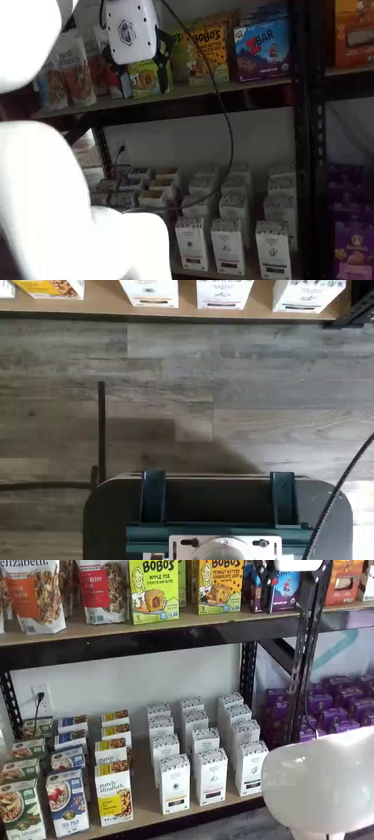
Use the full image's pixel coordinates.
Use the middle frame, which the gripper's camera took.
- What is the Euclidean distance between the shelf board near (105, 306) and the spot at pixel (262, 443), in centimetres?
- 56.1 centimetres
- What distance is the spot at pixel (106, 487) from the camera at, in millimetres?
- 657 millimetres
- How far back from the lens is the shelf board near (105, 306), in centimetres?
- 92.6 centimetres
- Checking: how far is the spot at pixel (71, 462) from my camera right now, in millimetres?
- 1011 millimetres
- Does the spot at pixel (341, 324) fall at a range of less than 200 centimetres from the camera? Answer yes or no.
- yes
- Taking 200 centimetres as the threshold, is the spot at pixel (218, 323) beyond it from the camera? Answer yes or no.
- no
